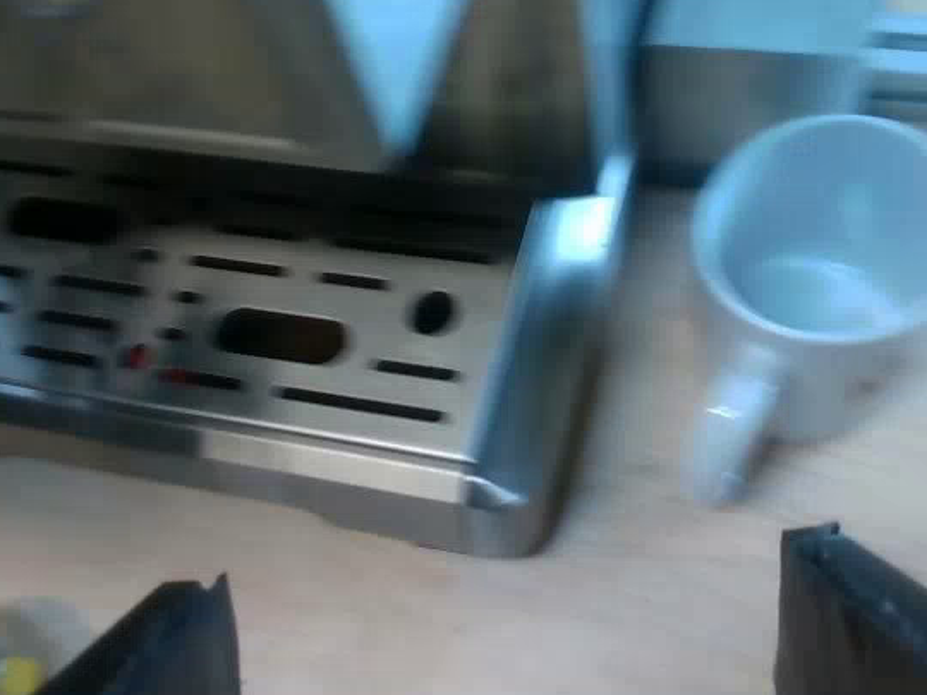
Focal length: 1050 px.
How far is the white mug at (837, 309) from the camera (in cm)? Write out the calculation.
Actual span ≈ 11.2 cm
Endpoints: (835, 432), (841, 115)
Span in the image = √((841 - 835)² + (432 - 115)²) = 317 px
Depth = focal length × actual span / span in the image = 1050 × 11.2 / 317 = 37.1 cm
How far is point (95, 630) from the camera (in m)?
0.421
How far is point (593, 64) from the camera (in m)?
0.339
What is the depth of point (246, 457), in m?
0.378
